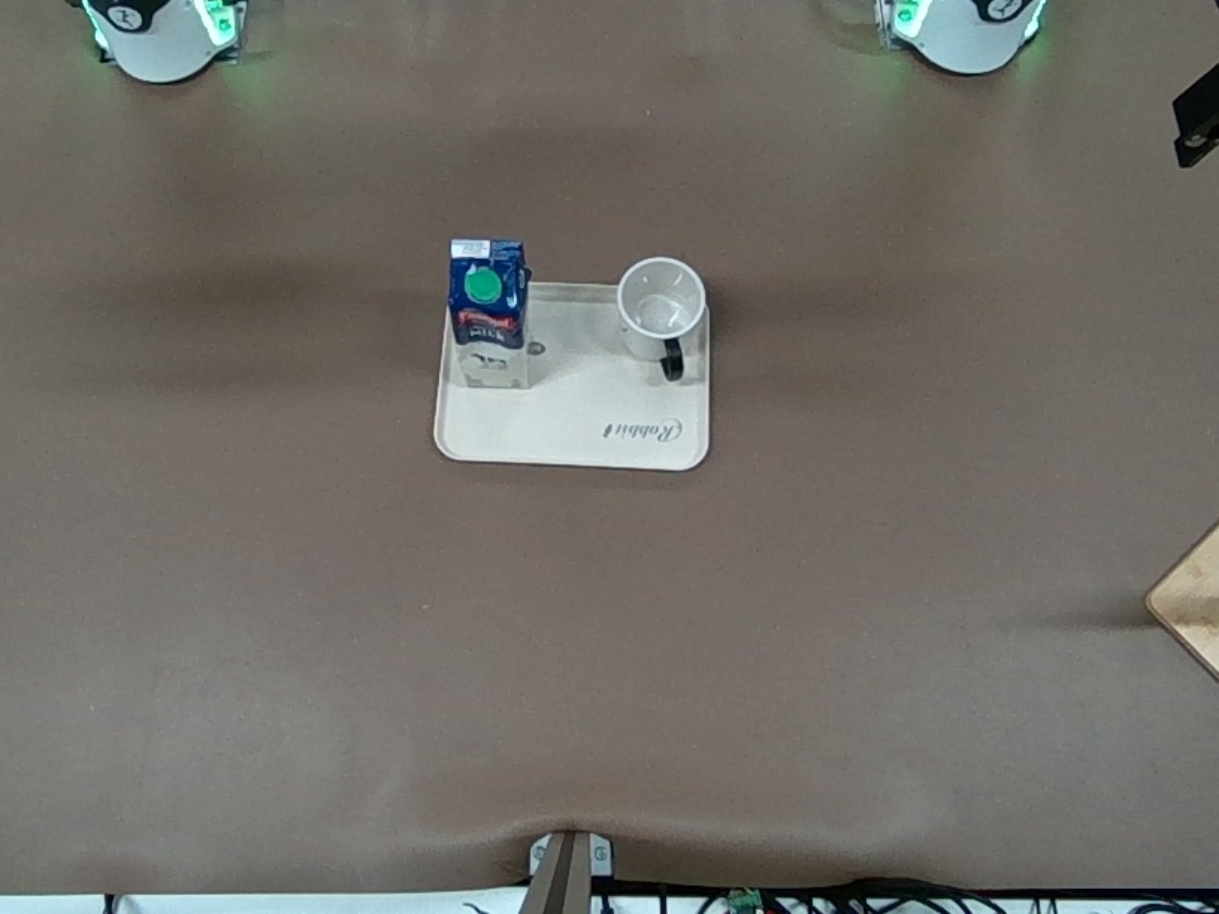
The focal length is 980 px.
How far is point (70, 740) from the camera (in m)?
1.00
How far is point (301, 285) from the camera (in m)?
1.18
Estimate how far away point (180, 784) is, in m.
0.99
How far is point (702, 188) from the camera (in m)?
1.22
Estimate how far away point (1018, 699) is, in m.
1.00
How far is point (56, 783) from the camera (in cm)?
99.0
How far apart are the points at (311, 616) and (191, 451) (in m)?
0.24
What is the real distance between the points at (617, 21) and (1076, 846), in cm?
106.7
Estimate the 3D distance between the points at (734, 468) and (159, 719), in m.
0.66
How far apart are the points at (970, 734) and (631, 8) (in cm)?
95.5
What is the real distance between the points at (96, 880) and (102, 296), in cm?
63.5
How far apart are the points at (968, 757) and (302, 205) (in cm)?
96.7
